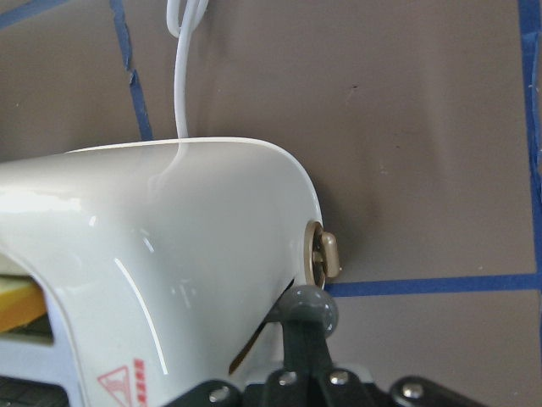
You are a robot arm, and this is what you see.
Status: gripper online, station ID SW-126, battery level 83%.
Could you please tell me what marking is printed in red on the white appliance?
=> A warning triangle with text beside it
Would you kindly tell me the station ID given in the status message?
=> The station ID is SW-126.
Compare the depth of the surface at (166, 297) and the surface at (245, 68). Which is farther?
=> Probably the surface at (245, 68).
Which of these two is further from the camera: the beige dial seen at (327, 257), the point seen at (311, 309)?
=> Farther: the beige dial
distance from camera to the surface at (434, 147) (centimetres)?
=> Around 22.9 centimeters.
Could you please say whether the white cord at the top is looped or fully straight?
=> Looped near the top
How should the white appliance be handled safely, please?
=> Avoid touching surfaces that may be hot
how far is it the point seen at (311, 309) to the surface at (434, 147)
In centimetres, please.
=> roughly 12.8 centimeters
